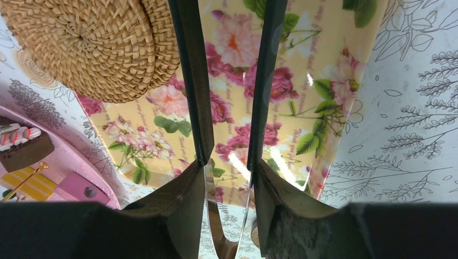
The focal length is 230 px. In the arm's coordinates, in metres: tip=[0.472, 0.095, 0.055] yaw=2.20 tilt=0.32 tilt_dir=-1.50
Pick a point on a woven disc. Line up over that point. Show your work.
Woven disc: pixel (100, 42)
Going straight down, the gripper lands at: (245, 120)
Gap right in the image ≈ -0.097 m
Gap up in the image ≈ 0.057 m
Image right, in the arm's axes = (cos(yaw), sin(yaw)) = (cos(2.20), sin(2.20)) = (-0.589, 0.808)
Image up, in the arm's axes = (-sin(yaw), cos(yaw)) = (-0.808, -0.589)
Move = gap right · image right + gap up · image up = -0.097 · (-0.589, 0.808) + 0.057 · (-0.808, -0.589) = (0.011, -0.112) m
Goal = tip + move = (0.472, 0.095) + (0.011, -0.112) = (0.483, -0.017) m
Distance to move = √(0.011² + (-0.112)²) = 0.113 m
Lined up before moving (within 0.02 m)? 0.113 ≥ 0.02, so no
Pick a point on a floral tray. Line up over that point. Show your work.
Floral tray: pixel (329, 29)
Going straight down, the gripper lands at: (245, 120)
Gap right in the image ≈ 0.044 m
Gap up in the image ≈ 0.071 m
Image right, in the arm's axes = (cos(yaw), sin(yaw)) = (cos(2.20), sin(2.20)) = (-0.589, 0.808)
Image up, in the arm's axes = (-sin(yaw), cos(yaw)) = (-0.808, -0.589)
Move = gap right · image right + gap up · image up = 0.044 · (-0.589, 0.808) + 0.071 · (-0.808, -0.589) = (-0.083, -0.006) m
Goal = tip + move = (0.472, 0.095) + (-0.083, -0.006) = (0.389, 0.089) m
Distance to move = √((-0.083)² + (-0.006)²) = 0.083 m
Lined up before moving (within 0.02 m)? 0.083 ≥ 0.02, so no
